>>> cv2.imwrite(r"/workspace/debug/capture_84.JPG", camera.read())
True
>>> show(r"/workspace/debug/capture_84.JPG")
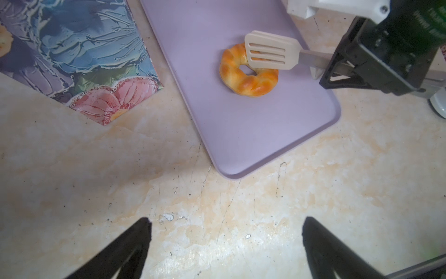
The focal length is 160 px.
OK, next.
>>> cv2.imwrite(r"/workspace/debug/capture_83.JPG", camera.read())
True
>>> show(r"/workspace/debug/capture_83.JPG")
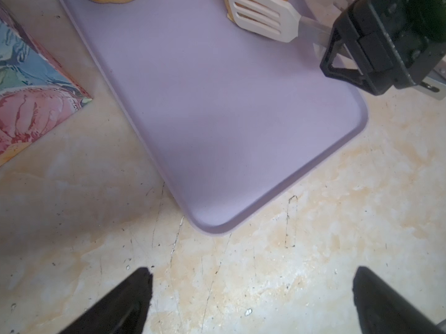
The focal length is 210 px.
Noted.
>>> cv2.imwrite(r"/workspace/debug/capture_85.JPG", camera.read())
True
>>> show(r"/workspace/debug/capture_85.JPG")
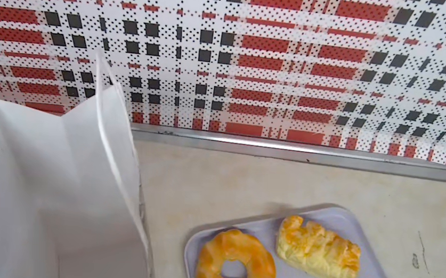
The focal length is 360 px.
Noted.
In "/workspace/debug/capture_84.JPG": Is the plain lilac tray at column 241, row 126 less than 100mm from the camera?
No.
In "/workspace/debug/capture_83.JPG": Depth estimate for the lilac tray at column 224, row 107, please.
About 248mm.
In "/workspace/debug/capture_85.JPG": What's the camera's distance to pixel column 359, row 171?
About 625mm.
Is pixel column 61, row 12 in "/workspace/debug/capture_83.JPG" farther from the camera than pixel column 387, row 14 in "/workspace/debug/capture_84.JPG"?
Yes.
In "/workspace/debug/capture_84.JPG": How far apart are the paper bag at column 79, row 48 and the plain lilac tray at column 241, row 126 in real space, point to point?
About 217mm.
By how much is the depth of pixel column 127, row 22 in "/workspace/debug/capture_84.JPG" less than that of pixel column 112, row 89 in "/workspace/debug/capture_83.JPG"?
89mm.
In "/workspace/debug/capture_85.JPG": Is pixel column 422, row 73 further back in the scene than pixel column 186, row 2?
Yes.
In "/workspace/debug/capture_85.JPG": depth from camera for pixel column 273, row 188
About 577mm.
